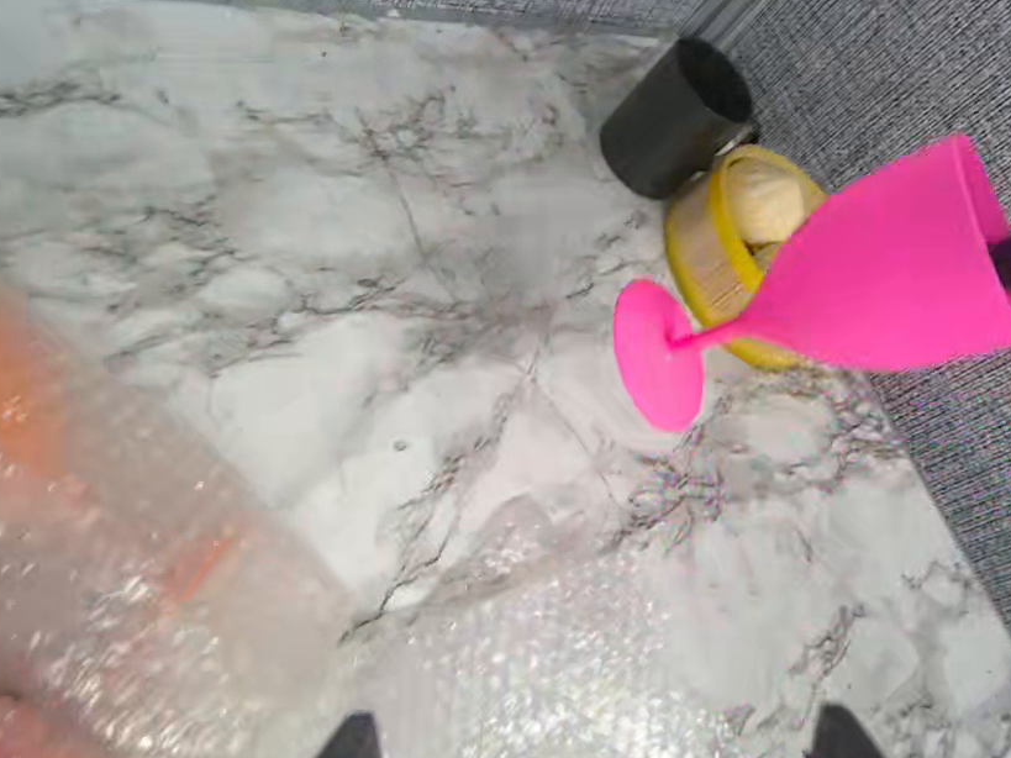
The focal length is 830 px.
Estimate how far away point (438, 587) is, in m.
0.406
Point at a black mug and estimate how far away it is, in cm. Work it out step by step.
Location: (678, 127)
Edge pixels: (622, 183), (737, 68)
Size in pixels = √((737 - 622)² + (183 - 68)²) = 163 px
Real size ≈ 12.2 cm
Distance from the camera = focal length × real size / size in pixels = 830 × 12.2 / 163 = 62.1 cm
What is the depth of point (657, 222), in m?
0.653
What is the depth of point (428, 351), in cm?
46.8
